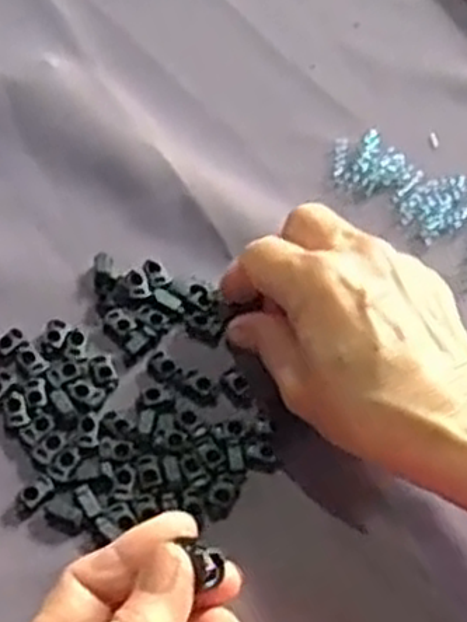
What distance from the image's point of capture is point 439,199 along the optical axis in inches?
17.98

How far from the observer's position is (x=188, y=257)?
43.0 centimetres

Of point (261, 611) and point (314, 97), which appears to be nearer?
point (261, 611)

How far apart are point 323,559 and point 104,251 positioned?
0.543ft

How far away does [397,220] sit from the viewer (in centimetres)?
45.5

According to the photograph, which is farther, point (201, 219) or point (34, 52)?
point (34, 52)

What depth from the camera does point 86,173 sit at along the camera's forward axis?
0.458m

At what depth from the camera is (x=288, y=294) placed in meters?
0.355

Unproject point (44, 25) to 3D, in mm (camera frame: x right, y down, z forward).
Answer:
(-98, -148, 511)

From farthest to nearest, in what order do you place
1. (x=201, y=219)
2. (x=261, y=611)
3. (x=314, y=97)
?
(x=314, y=97) → (x=201, y=219) → (x=261, y=611)

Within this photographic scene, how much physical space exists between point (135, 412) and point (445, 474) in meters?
0.125

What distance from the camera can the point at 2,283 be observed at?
1.388 feet

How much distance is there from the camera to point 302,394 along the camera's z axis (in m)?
0.358

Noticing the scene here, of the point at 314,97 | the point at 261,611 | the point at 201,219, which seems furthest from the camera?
the point at 314,97

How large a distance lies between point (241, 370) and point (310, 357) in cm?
6.4

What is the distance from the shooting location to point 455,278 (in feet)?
1.441

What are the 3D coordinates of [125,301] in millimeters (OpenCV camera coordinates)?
(-46, -4, 416)

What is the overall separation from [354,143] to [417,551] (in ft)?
0.664

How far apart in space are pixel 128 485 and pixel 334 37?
0.886ft

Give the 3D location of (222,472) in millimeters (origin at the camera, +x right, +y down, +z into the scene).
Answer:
(-4, 62, 376)

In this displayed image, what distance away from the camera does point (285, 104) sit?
0.490 metres
